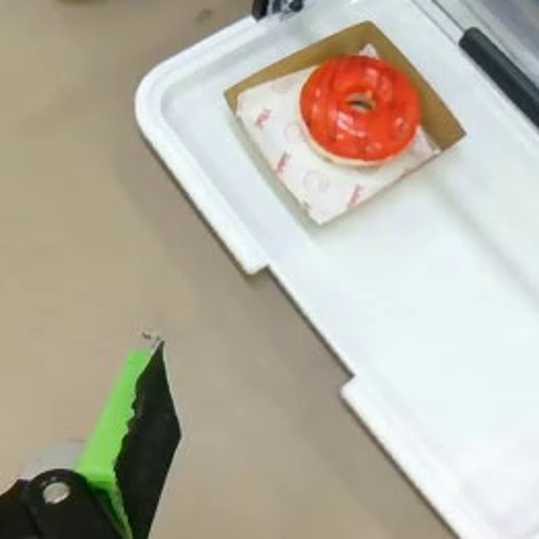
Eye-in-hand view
How wide is the donut at pixel <356, 102> where the fingers would close on it? Report lengths in millimetres. A rough figure will do. Reply in plain English.
It measures about 91 mm.
